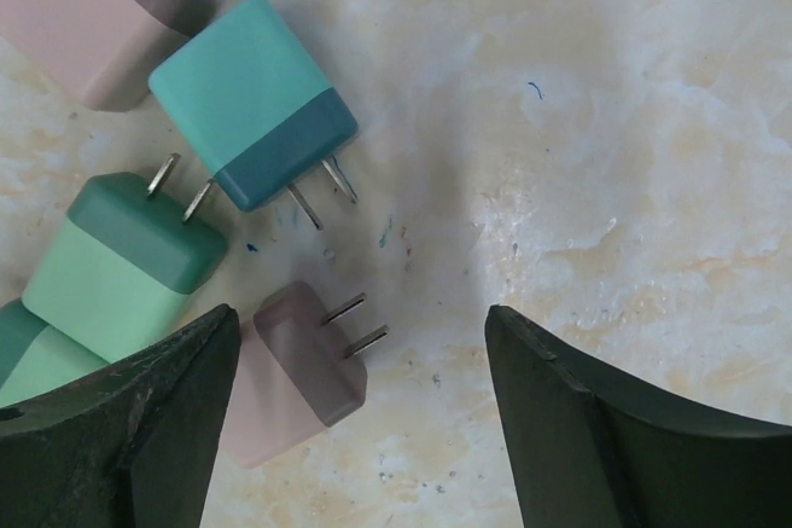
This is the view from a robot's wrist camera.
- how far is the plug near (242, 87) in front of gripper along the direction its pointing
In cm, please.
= 3.9
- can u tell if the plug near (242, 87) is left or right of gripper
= left
